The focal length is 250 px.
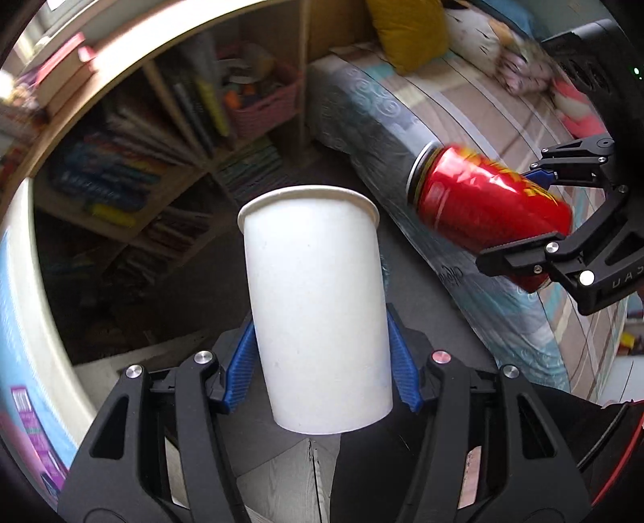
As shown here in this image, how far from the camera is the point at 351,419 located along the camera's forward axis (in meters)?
0.065

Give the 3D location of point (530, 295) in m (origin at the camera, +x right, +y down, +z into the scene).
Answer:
(0.505, 0.105, 0.439)

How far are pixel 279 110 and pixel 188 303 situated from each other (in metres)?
0.713

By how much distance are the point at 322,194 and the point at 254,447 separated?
1020 mm

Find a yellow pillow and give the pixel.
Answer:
(407, 28)

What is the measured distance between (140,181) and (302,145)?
505 mm

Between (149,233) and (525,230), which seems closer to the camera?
(525,230)

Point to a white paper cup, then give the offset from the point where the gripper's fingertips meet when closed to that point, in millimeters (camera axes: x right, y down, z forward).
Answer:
(317,305), offset (-1, -19, -60)

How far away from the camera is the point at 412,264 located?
892 millimetres

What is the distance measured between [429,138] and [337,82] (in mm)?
275

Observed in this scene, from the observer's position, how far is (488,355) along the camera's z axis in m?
0.836

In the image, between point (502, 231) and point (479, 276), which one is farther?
point (479, 276)

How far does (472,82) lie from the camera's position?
0.585m

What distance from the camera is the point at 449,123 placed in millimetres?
513

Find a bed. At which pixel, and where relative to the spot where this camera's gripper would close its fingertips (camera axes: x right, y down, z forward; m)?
[462, 120], offset (0.380, -0.393, 0.396)

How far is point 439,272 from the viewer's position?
29.30 inches

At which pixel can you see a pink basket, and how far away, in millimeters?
(262, 105), 441 millimeters

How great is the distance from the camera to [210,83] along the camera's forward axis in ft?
1.071

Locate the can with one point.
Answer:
[483, 200]

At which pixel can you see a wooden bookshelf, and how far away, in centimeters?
(178,112), 32.3 centimeters

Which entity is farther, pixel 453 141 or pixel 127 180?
pixel 453 141

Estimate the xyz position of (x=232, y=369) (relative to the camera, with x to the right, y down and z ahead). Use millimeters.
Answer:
(-29, 37, 68)

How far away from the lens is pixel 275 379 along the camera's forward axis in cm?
7.2
